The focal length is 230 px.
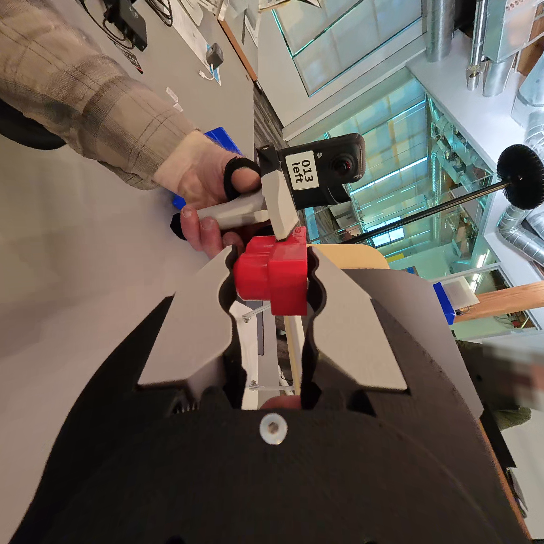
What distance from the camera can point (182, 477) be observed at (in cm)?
4.3

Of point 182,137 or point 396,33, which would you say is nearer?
point 182,137

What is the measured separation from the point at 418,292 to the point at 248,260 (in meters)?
0.491

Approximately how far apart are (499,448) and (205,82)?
2.014 m

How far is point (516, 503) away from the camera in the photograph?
3.473 feet

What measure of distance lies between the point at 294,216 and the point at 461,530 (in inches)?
5.50

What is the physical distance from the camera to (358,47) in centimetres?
396.8

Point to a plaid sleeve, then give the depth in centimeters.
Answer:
(88, 103), 20.4 centimeters

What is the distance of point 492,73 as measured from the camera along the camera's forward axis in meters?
2.709

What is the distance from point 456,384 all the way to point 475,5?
545.6 cm

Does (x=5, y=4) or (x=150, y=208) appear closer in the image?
(x=5, y=4)

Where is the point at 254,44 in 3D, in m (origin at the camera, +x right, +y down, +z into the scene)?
(-0.134, -1.730, 1.732)

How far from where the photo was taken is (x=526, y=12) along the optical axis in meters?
2.226

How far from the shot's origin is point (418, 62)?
383.9cm

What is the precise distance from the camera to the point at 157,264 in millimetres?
376

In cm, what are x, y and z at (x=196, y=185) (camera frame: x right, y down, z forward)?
(-7.7, -8.9, 23.5)

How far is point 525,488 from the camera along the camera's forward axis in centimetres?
270.1

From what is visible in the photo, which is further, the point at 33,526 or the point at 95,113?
the point at 95,113
